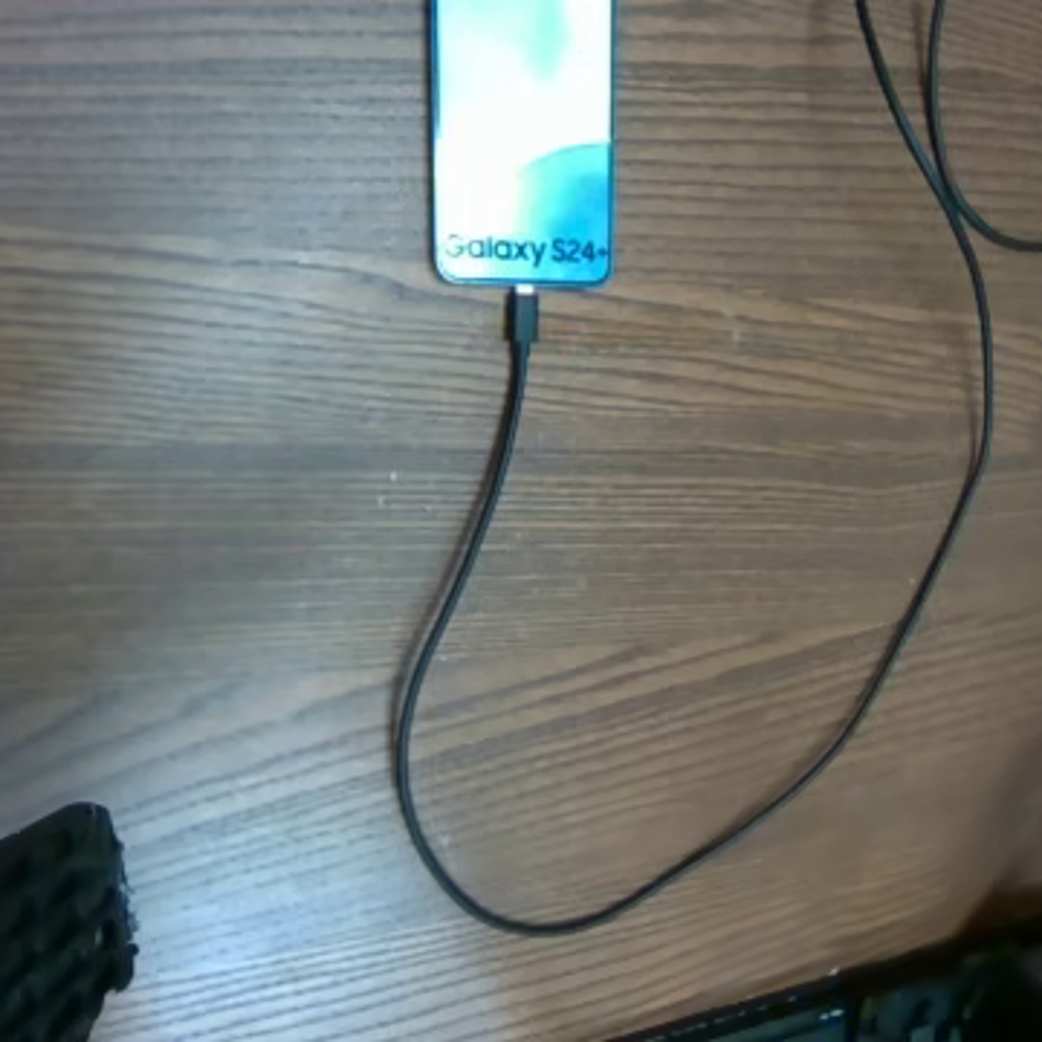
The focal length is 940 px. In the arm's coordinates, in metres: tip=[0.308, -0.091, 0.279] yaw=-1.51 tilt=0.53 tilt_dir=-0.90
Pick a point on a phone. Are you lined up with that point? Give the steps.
Phone: at (522, 47)
Spot straight below the gripper: (240, 495)
Offset right in the image: about 0.109 m
Offset up in the image: about 0.171 m
Image right, in the arm's axes = (cos(yaw), sin(yaw)) = (cos(-1.51), sin(-1.51)) = (0.061, -0.998)
Image up, in the arm's axes = (-sin(yaw), cos(yaw)) = (0.998, 0.061)
Move = offset right * image right + offset up * image up = 0.109 * (0.061, -0.998) + 0.171 * (0.998, 0.061) = (0.177, -0.098) m
New position = tip + move = (0.308, -0.091) + (0.177, -0.098) = (0.485, -0.189) m
Distance to move = sqrt(0.177^2 + (-0.098)^2) = 0.202 m
Lined up (within 0.02 m)? 0.202 >= 0.02, so no
